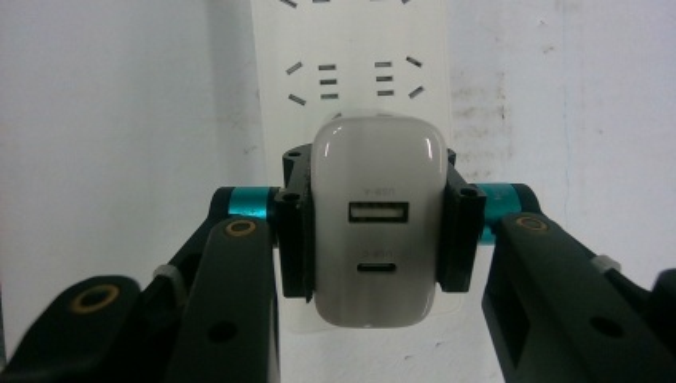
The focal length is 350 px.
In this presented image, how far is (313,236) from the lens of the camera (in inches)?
3.66

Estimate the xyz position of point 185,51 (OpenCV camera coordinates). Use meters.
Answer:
(-0.077, -0.070, 0.174)

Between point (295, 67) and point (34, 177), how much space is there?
14.1 cm

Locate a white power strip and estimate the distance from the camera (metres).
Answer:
(351, 48), 0.153 metres

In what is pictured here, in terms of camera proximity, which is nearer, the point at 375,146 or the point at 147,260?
the point at 375,146

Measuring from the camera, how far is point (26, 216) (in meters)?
0.170

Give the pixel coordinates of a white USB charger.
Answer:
(375,160)

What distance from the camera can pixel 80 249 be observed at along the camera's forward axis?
173 mm

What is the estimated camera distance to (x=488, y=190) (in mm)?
89

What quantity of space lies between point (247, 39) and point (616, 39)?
0.208 metres

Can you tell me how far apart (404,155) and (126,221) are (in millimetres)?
153

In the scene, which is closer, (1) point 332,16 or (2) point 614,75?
(1) point 332,16

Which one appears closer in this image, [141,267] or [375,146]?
[375,146]

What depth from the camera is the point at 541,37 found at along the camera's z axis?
0.194 metres

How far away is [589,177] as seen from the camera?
0.201m

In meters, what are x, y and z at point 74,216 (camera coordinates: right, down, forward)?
(-0.132, 0.013, 0.172)

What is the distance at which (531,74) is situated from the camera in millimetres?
194

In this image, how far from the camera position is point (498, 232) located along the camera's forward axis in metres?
0.077

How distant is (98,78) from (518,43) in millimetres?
223
